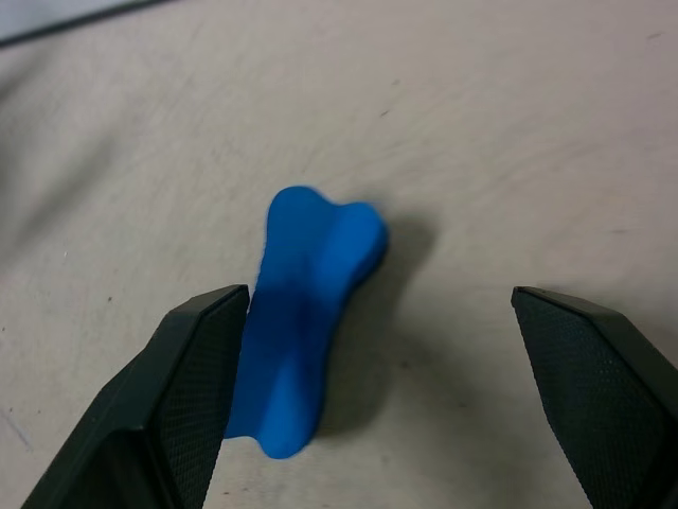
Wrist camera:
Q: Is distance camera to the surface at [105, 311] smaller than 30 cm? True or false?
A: True.
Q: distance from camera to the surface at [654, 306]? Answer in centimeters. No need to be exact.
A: 10 cm from the camera.
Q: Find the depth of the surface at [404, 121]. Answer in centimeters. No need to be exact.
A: 14 cm.
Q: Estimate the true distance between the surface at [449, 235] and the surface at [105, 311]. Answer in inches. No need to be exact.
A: Roughly 5 in.
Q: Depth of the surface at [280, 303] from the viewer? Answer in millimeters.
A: I'd estimate 109 mm.
